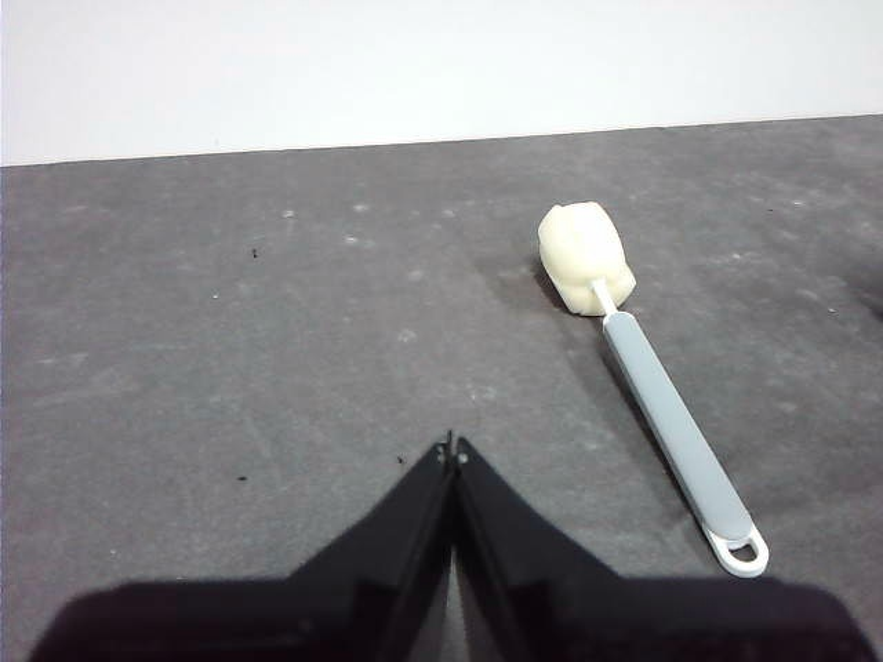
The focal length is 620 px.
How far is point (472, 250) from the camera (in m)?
0.496
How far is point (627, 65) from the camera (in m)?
0.752
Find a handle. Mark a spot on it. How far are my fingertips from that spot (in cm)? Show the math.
Where the fingertips would meet: at (451, 458), depth ≈ 13.3 cm
Handle: at (722, 513), depth ≈ 25.6 cm
Forward = object depth − fingertip depth = 25.6 − 13.3 = 12.3 cm
Right of the fingertips ≈ 11.0 cm
Down from the fingertips ≈ 4.7 cm
Distance = √(forward² + right² + down²) = √(12.3² + 11.0² + 4.7²) = 17.2 cm
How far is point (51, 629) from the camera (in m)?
0.053
